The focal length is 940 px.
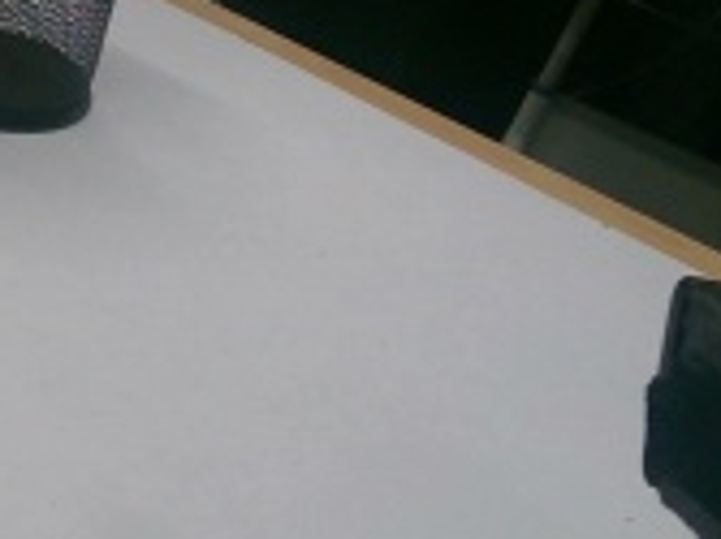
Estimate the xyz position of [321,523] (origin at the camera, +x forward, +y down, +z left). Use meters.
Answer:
(0.220, 0.059, 0.010)

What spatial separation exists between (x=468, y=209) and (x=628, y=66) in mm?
1433

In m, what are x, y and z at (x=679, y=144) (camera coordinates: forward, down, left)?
(1.766, -0.219, -0.539)

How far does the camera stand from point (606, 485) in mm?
279

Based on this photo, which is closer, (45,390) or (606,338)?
(45,390)

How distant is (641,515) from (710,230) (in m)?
1.57

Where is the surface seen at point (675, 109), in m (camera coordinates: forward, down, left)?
(1.749, -0.277, -0.528)

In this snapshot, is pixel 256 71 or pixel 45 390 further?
pixel 256 71

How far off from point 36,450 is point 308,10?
1813mm

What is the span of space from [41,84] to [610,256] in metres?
0.25

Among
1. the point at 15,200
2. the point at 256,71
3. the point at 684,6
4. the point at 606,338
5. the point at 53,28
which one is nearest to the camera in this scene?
the point at 15,200

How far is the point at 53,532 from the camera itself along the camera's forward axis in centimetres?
18.6

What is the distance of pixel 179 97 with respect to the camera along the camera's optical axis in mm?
402

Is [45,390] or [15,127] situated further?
[15,127]

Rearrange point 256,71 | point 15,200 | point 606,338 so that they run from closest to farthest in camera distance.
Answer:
point 15,200
point 606,338
point 256,71

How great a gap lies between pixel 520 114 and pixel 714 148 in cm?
32.5

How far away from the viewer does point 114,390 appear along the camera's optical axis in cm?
22.9

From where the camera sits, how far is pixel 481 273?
36.5 cm

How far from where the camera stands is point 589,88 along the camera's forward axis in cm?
178.1

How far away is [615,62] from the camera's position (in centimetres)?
175.0

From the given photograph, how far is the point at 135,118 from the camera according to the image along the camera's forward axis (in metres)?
0.37

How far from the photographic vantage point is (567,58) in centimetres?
168.7

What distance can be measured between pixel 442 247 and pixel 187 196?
102 mm
